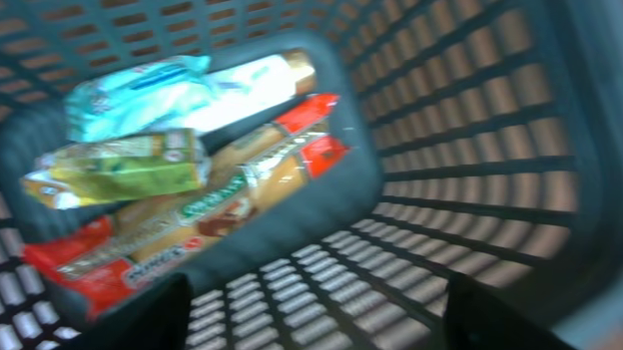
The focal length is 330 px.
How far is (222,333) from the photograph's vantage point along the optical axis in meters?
0.256

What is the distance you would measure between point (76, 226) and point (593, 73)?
1.371 ft

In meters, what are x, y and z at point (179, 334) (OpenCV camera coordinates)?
(-0.036, 0.044, 0.089)

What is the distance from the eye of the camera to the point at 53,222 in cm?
30.7

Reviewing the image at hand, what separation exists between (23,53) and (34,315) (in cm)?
20.5

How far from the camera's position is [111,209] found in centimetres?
32.0

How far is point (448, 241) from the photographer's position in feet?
0.805

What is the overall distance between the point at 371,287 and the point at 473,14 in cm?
20.1

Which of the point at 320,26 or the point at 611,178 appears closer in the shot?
the point at 611,178

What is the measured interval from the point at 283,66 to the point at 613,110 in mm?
264

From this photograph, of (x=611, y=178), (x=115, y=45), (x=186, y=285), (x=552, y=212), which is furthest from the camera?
(x=115, y=45)

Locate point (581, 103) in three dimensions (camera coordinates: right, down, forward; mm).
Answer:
(154, -41, 182)

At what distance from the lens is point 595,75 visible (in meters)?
0.171

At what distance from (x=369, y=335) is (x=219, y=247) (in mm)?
207

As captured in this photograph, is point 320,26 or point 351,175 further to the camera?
point 351,175

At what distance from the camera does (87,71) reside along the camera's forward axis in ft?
0.871

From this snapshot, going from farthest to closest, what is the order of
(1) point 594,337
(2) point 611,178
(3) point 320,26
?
(3) point 320,26, (2) point 611,178, (1) point 594,337

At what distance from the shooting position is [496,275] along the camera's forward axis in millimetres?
187

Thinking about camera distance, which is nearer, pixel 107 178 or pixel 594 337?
pixel 594 337

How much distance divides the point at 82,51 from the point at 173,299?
0.242m

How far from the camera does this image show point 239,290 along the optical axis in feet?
1.043

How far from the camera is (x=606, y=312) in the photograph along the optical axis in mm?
145

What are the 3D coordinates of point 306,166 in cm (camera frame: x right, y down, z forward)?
(-0.6, -1.0, 35.2)
